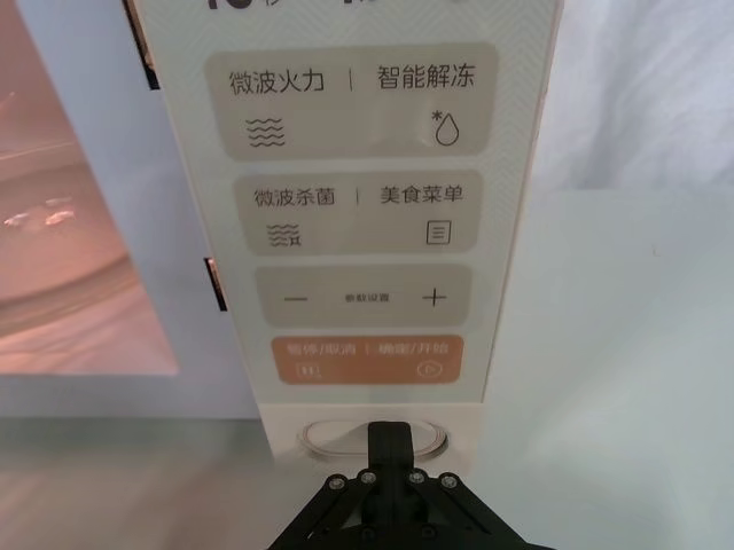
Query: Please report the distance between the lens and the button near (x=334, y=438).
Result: Approximately 172 millimetres.
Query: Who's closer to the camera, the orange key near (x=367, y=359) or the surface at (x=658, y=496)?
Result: The orange key near (x=367, y=359).
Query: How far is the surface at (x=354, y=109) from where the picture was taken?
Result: Approximately 95 millimetres.
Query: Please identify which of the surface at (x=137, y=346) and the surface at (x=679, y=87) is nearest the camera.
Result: The surface at (x=137, y=346).
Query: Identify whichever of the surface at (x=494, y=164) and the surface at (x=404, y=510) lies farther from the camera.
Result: The surface at (x=404, y=510).
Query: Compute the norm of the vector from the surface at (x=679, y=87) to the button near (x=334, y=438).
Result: Approximately 472 millimetres.
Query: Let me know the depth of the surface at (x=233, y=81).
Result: Approximately 92 millimetres.
